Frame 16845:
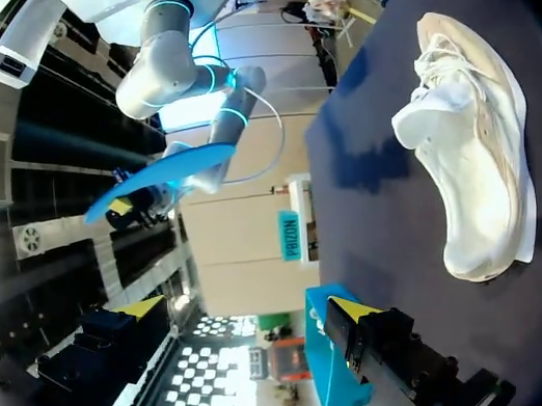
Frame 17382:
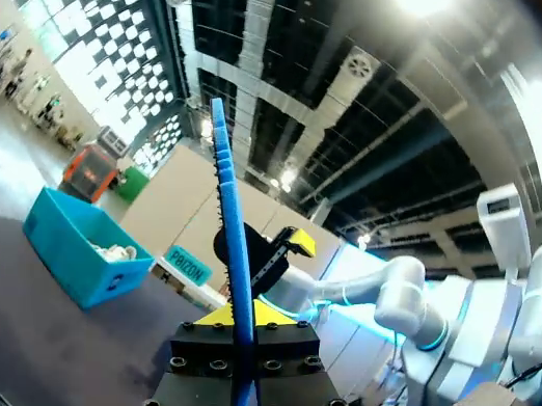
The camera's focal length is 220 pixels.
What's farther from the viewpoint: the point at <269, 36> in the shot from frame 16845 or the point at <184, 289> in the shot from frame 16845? point at <184, 289> in the shot from frame 16845
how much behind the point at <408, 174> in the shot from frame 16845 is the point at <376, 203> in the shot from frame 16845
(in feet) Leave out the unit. 0.4
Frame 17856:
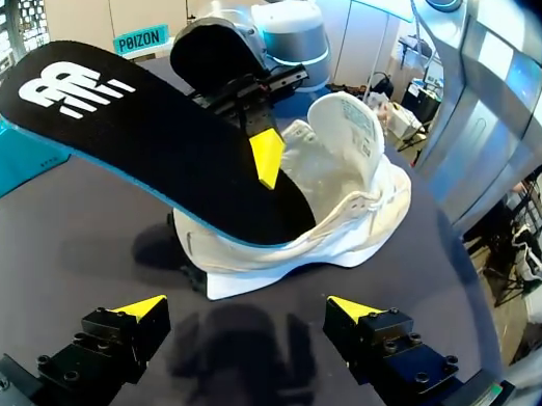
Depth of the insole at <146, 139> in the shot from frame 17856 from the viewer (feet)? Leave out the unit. 0.3
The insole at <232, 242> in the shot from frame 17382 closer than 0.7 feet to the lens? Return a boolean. True
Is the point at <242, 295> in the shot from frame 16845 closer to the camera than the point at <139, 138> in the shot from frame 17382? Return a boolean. True
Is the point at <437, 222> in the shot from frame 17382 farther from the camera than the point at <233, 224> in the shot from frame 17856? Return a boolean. True
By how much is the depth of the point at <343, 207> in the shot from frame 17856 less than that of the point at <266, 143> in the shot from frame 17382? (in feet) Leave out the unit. 24.4
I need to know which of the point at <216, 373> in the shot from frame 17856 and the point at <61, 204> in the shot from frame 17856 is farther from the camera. point at <61, 204> in the shot from frame 17856
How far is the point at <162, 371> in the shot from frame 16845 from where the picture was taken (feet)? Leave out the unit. 16.2
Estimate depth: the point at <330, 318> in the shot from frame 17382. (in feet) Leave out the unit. 6.9
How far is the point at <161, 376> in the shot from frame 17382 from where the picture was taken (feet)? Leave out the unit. 1.0
